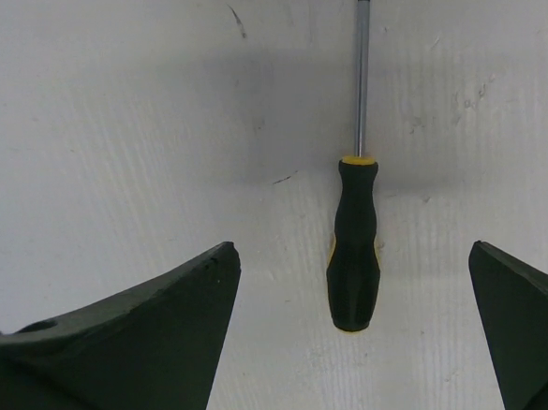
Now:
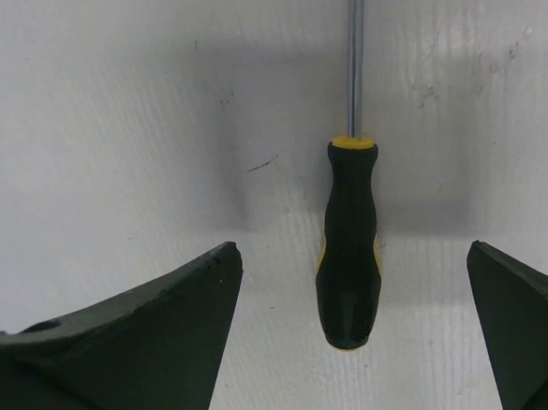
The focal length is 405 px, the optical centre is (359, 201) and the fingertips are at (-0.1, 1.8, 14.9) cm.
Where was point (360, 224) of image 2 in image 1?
[364, 226]
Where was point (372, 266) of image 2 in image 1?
[373, 260]
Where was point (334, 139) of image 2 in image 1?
[344, 158]
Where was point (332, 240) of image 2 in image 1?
[340, 238]
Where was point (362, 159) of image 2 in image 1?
[365, 173]
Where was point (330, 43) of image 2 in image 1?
[340, 85]
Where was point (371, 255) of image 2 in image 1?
[372, 252]
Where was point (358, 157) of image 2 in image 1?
[362, 172]
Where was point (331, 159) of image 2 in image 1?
[341, 173]
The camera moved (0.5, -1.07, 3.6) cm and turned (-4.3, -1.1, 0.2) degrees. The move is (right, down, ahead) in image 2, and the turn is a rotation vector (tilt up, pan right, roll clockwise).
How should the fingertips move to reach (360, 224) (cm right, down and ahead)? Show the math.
In image 1: (364, 226)
Lens distortion: small
Corrected for the turn = (364, 226) rotated by (4.3, 1.1, -0.2) degrees = (372, 196)
Parallax in y = 196 - 224 = -28 px
Pixels from centre = 196 - 201 = -5 px
Depth = (focal length · move down - pixels from centre · move ahead) / parallax = (405 · (-1.07) - (-5) · 3.6) / (-28) = (-433.35 - (-18)) / (-28) = -415.35 / (-28) = 14.8 cm
Right of the camera = (x - centre x) · depth / focal length = (360 - 359) · 14.8 / 405 = 0.0 cm
Down from the camera = (y - centre y) · depth / focal length = (224 - 201) · 14.8 / 405 = 0.8 cm
Offset = (right, down, depth) - fingertips = (0.0, 0.8, 14.8) - (-0.1, 1.8, 14.9) = (0.1, -1.0, -0.1) cm
Between the fingers? maybe
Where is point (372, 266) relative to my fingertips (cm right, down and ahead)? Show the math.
In image 1: (373, 260)
Lens distortion: small
Corrected for the turn = (373, 260) rotated by (4.3, 1.1, -0.2) degrees = (381, 229)
Parallax in y = 229 - 266 = -37 px
Pixels from centre = 229 - 201 = 28 px
Depth = (focal length · move down - pixels from centre · move ahead) / parallax = (405 · (-1.07) - 28 · 3.6) / (-37) = (-433.35 - 100.8) / (-37) = -534.15 / (-37) = 14.4 cm
Right of the camera = (x - centre x) · depth / focal length = (372 - 359) · 14.4 / 405 = 0.5 cm
Down from the camera = (y - centre y) · depth / focal length = (266 - 201) · 14.4 / 405 = 2.3 cm
Offset = (right, down, depth) - fingertips = (0.5, 2.3, 14.4) - (-0.1, 1.8, 14.9) = (0.6, 0.5, -0.5) cm
Between the fingers? yes
